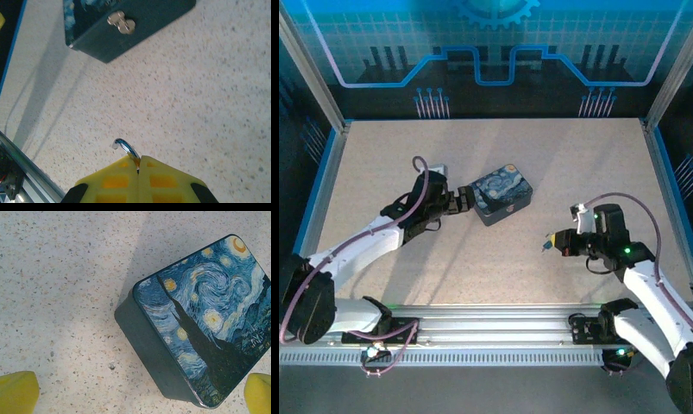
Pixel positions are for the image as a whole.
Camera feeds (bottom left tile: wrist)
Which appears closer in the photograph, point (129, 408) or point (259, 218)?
point (129, 408)

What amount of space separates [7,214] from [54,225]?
2.04 inches

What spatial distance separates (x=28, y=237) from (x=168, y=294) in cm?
17.7

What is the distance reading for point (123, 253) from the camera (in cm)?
28.0

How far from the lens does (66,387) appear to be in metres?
0.211

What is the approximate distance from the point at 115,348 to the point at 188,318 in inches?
3.61

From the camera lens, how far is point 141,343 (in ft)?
0.715

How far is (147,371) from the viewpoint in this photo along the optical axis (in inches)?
9.64

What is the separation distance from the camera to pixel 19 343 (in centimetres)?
20.8

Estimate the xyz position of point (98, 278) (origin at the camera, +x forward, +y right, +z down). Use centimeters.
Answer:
(25.7, -4.5, -4.2)

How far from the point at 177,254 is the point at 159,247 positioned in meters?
0.031

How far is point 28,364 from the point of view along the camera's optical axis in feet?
0.675

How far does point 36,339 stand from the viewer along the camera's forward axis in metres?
0.214

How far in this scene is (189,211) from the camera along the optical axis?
35.1 cm

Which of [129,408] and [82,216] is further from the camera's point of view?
[82,216]

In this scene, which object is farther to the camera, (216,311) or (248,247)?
(248,247)

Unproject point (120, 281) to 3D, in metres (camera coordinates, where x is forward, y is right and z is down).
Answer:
(0.267, -0.018, -0.040)
